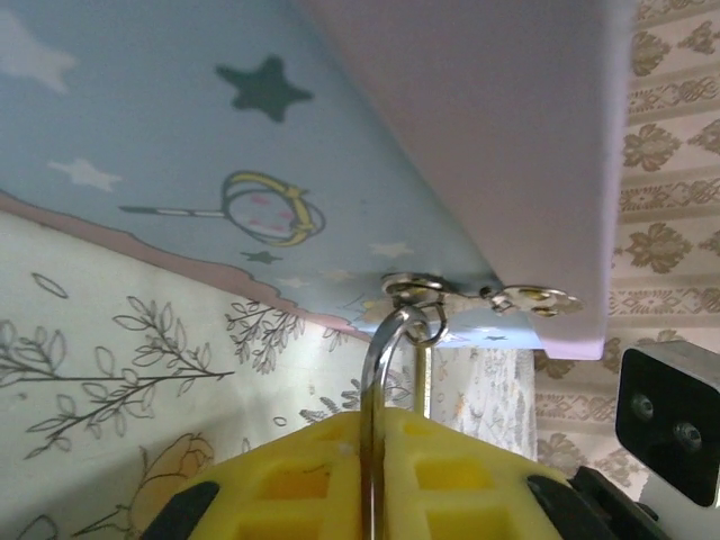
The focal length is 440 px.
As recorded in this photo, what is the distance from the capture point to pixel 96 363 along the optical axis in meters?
0.071

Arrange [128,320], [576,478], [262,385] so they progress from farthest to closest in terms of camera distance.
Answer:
[576,478]
[262,385]
[128,320]

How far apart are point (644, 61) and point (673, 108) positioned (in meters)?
0.084

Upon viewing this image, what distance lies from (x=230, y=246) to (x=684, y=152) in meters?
0.695

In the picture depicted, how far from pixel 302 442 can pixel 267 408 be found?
3.4 centimetres

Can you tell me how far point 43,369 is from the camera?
0.210ft

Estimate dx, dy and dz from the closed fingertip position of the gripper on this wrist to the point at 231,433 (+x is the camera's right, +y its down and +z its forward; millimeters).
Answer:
(-31, 2, 3)

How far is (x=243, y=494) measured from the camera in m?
0.061

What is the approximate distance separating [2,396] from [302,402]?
7.1 centimetres

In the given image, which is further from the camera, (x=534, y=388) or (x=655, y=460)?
(x=534, y=388)

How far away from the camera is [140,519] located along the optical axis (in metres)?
0.076

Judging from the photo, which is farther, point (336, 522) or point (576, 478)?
point (576, 478)

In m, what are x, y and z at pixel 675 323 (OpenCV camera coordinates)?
(0.399, 0.067, 0.555)

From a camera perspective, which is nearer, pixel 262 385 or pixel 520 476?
pixel 520 476

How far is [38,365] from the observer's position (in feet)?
0.208

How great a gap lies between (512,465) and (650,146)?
0.680m

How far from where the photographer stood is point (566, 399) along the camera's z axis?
59.8cm

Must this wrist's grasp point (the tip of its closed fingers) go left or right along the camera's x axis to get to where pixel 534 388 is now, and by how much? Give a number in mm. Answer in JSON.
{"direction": "right", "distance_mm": 219}

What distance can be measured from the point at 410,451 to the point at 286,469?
0.021 meters

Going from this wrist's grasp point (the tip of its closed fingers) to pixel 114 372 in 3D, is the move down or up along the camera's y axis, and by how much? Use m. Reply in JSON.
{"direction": "up", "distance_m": 0.017}

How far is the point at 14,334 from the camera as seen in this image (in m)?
0.061

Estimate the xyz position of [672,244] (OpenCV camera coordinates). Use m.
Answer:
(0.405, -0.034, 0.570)

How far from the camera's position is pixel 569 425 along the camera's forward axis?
59.1 centimetres

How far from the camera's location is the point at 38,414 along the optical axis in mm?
63

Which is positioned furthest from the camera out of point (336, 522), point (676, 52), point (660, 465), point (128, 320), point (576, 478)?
point (676, 52)

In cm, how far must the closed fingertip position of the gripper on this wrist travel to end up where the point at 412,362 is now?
10.2

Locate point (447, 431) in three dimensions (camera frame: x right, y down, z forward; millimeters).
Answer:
(15, 29, 79)
